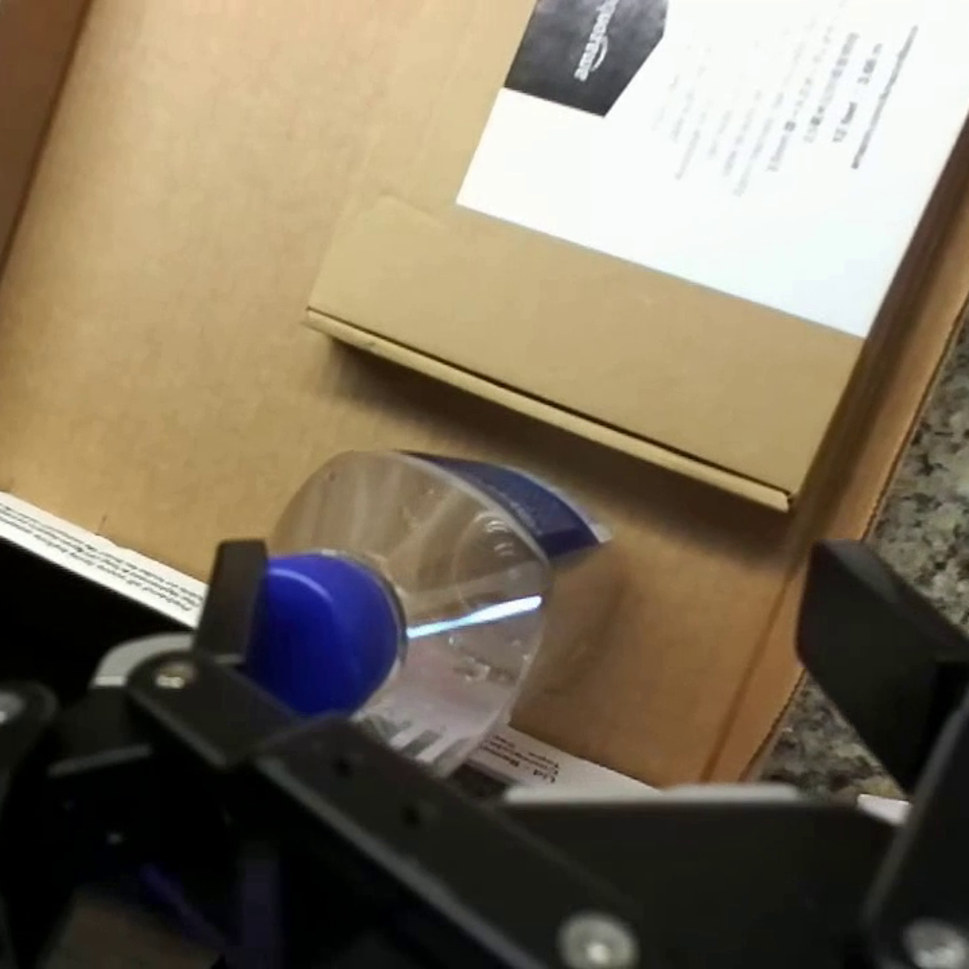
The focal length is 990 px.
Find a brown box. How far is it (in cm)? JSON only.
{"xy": [112, 401], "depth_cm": 37.9}
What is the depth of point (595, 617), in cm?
29.9
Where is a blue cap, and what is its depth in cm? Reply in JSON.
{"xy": [327, 643], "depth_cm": 14.9}
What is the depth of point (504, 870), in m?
0.076
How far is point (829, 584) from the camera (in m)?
0.151
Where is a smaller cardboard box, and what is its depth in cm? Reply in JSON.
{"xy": [626, 233], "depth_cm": 29.6}
